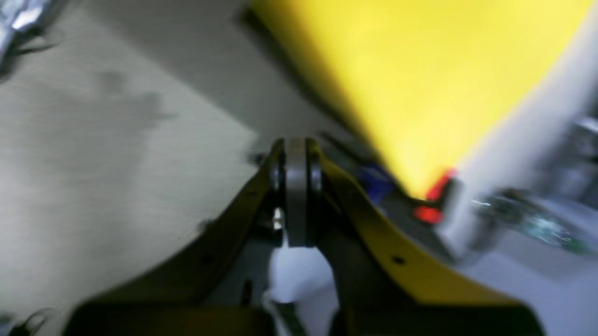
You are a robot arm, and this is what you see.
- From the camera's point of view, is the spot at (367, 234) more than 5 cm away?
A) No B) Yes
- B)
